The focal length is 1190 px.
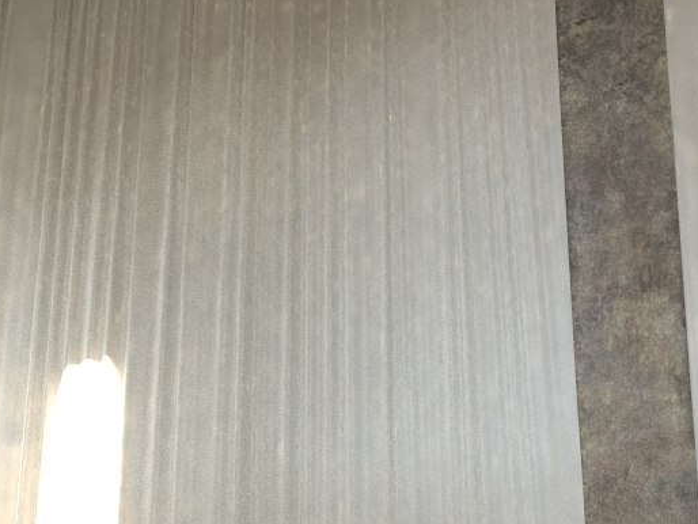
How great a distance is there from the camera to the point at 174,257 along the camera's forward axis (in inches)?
445

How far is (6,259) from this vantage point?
12.0m

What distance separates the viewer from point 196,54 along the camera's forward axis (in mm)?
12013

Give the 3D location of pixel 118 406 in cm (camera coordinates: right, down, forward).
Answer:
(-209, 133, 1101)

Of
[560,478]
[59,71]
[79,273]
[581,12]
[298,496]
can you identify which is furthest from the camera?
[59,71]

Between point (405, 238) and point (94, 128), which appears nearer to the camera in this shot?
point (405, 238)

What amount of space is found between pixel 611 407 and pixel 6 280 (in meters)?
6.04

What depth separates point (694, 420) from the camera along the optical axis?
9.01 m

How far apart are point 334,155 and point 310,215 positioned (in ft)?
2.01

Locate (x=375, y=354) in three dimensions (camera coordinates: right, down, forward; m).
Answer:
(0.23, 0.80, 10.22)

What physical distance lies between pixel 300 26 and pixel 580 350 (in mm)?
4300

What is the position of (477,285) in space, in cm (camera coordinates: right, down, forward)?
(109, 20, 1011)

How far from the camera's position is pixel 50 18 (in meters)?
12.9

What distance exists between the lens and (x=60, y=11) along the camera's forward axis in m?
12.9

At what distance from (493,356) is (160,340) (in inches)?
123

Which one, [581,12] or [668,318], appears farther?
[581,12]

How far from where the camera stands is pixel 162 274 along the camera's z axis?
1124cm

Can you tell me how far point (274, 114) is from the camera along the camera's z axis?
11.4 meters

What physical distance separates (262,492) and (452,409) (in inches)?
70.7

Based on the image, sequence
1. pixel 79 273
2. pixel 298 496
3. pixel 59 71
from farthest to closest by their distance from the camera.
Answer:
pixel 59 71 > pixel 79 273 > pixel 298 496

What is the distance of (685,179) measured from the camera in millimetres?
9726

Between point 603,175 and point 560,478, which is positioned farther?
point 603,175

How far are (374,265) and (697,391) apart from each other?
9.96 feet
